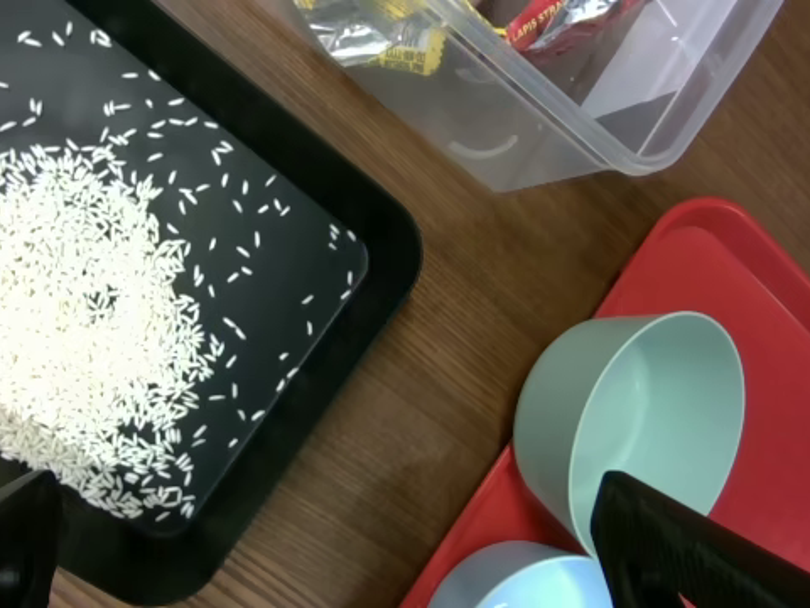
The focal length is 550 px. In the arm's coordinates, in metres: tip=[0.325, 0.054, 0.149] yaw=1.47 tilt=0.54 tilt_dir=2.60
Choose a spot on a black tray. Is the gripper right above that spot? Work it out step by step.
Black tray: at (151, 564)
Where the gripper would land: (243, 388)
Offset right in the image ≈ -0.038 m
Offset up in the image ≈ -0.070 m
Image right, in the arm's axes = (cos(yaw), sin(yaw)) = (cos(1.47), sin(1.47)) = (0.101, 0.995)
Image up, in the arm's axes = (-sin(yaw), cos(yaw)) = (-0.995, 0.101)
Move = offset right * image right + offset up * image up = -0.038 * (0.101, 0.995) + (-0.070) * (-0.995, 0.101) = (0.066, -0.045) m
Goal = tip + move = (0.325, 0.054) + (0.066, -0.045) = (0.391, 0.009) m
Length of the move = sqrt(0.066^2 + (-0.045)^2) = 0.080 m
Lined up (within 0.02 m)? 0.080 >= 0.02, so no
